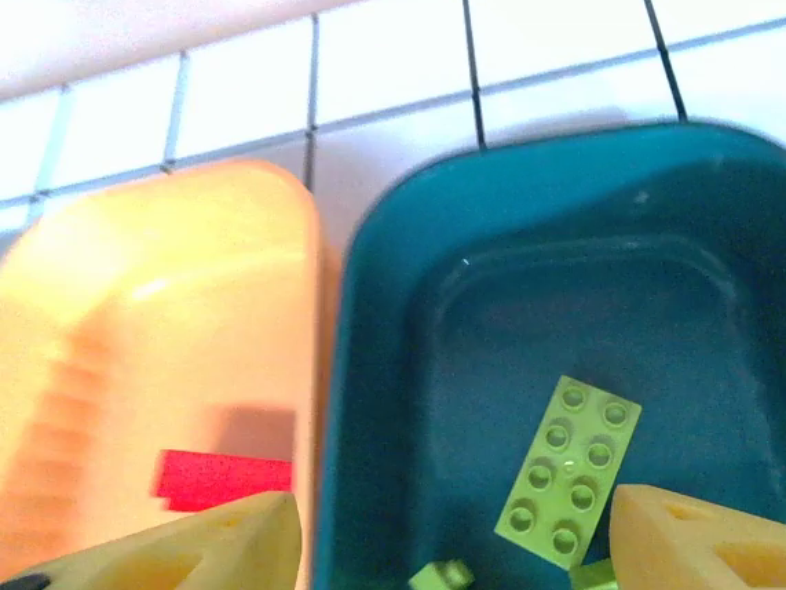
Input: Viewed in portrait after an anticlockwise quarter-turn, does the teal tray at [675, 266] lie toward the bottom or top?
Output: top
Input: Starting from the centre of the picture, which direction leads away from the small green brick at [565, 483], left or right?
Output: left
